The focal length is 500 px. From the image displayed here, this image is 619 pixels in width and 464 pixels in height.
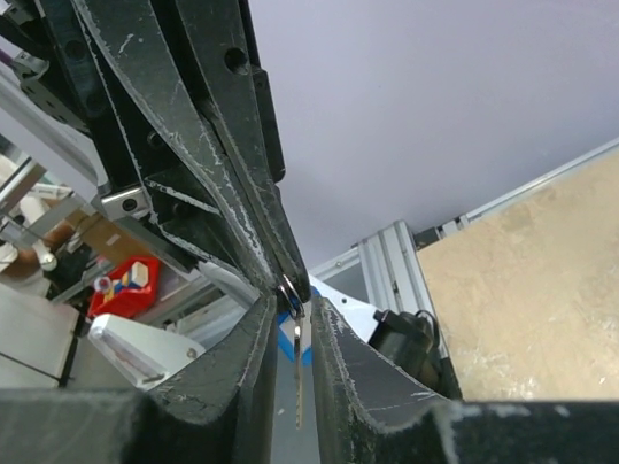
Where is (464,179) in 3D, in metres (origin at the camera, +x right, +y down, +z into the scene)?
(0.239, -0.080, 0.780)

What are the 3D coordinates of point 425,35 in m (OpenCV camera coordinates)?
(0.146, -0.249, 0.639)

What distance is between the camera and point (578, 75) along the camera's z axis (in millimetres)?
677

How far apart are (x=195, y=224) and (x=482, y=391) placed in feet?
1.61

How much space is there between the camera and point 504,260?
67.4cm

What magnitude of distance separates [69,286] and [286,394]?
1.03 metres

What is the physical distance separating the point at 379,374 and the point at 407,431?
4.9 cm

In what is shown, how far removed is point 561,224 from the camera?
658mm

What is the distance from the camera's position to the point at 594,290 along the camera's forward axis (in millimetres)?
580

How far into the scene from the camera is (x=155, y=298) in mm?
1183

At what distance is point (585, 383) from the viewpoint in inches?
20.56

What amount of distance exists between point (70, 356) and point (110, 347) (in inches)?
98.54

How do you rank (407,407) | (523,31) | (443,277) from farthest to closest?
(443,277)
(523,31)
(407,407)

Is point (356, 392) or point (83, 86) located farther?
point (83, 86)

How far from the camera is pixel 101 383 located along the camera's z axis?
262.3 centimetres

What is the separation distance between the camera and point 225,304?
975 millimetres

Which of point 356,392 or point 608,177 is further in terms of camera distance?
point 608,177
